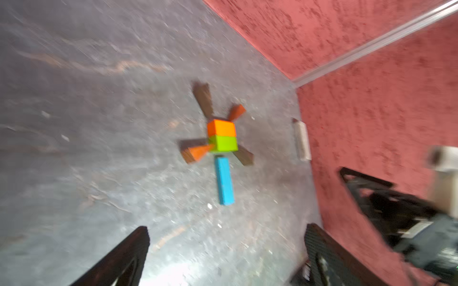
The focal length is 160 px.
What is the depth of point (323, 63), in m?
0.801
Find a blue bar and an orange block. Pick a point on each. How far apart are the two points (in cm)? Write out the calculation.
Blue bar: at (221, 162), depth ≈ 34.2 cm
Orange block: at (218, 127), depth ≈ 33.4 cm
Offset in the image plane ≈ 6.9 cm
Depth offset = 34.2 − 33.4 = 0.8 cm
Distance = √(offset in the image plane² + depth offset²) = √(6.9² + 0.8²) = 6.9 cm
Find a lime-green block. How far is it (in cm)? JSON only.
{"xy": [225, 143], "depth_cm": 33.8}
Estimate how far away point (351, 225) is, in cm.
69.9
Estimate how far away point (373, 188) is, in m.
0.219
